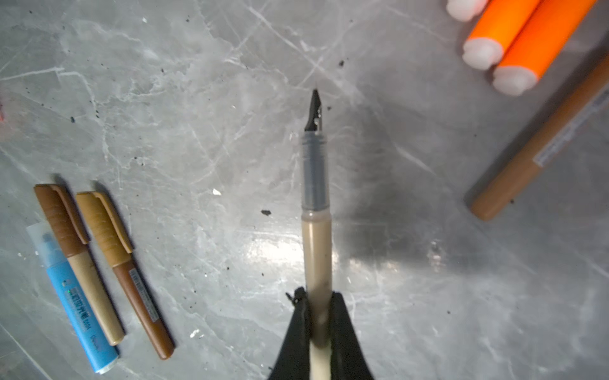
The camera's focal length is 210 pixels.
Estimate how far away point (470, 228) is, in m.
0.110
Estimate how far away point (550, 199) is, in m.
0.100
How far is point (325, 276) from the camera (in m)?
0.083
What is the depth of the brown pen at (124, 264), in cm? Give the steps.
Real size ≈ 13.4 cm
Edge pixels: (88, 191), (170, 355)
Size in the image = √((170 − 88)² + (355 − 191)²) = 183 px
Depth = focal length × real size ÷ size in the image = 210 × 13.4 ÷ 183 = 15.4 cm
